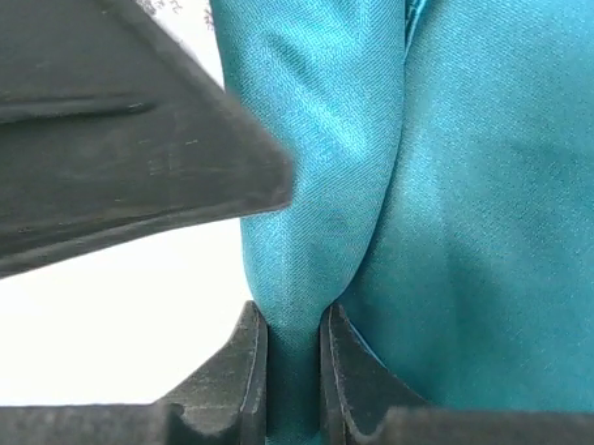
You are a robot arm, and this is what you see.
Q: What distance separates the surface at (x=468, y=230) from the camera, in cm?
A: Around 12.4cm.
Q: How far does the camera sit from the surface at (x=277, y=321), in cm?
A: Roughly 12.6cm from the viewpoint.
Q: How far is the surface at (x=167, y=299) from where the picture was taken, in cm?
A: I'd say 19.3cm.
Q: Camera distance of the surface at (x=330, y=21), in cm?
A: 11.5cm, roughly.
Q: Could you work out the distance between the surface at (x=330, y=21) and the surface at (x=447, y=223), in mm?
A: They're about 55mm apart.
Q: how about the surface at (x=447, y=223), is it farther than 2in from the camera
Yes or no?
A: Yes
